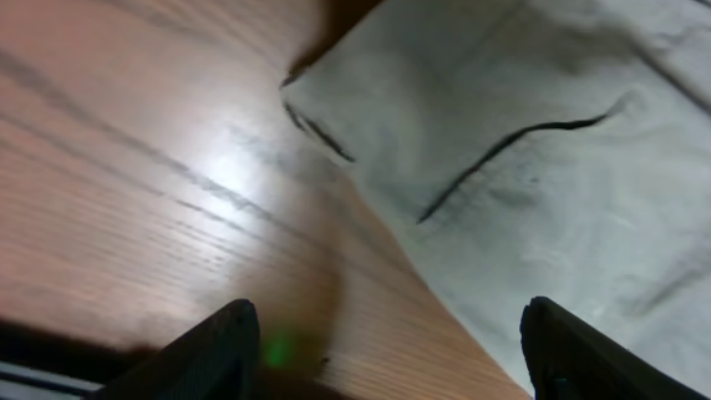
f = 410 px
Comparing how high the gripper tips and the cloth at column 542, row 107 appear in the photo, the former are lower.
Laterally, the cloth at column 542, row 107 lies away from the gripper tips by 87 mm right.
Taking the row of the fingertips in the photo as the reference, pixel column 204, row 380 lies below it.
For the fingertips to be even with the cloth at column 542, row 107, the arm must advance 154 mm.
